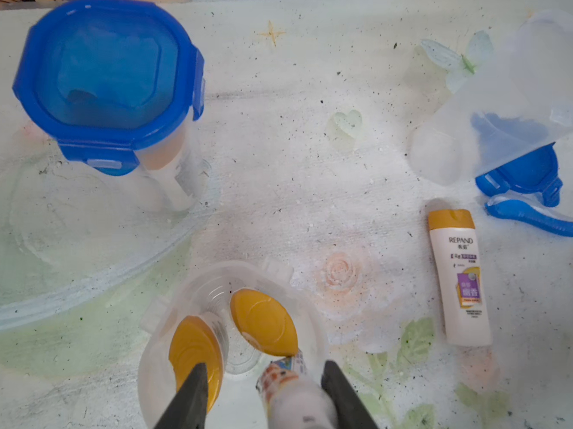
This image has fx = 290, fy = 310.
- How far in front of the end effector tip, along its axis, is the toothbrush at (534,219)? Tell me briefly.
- 210 mm in the pointing direction.
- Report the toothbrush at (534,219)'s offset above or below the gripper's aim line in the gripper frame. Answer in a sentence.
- Go 53 mm down.
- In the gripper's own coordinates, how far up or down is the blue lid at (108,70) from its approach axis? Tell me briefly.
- A correction of 84 mm up.
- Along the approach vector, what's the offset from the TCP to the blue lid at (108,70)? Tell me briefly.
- The blue lid at (108,70): 106 mm.
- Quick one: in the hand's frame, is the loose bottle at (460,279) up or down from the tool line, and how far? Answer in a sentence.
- You'd move 79 mm down.
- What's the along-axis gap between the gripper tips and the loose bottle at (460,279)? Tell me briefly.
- 149 mm along the approach axis.
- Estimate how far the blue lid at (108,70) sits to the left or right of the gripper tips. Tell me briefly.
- Looks like 84 mm to the left.
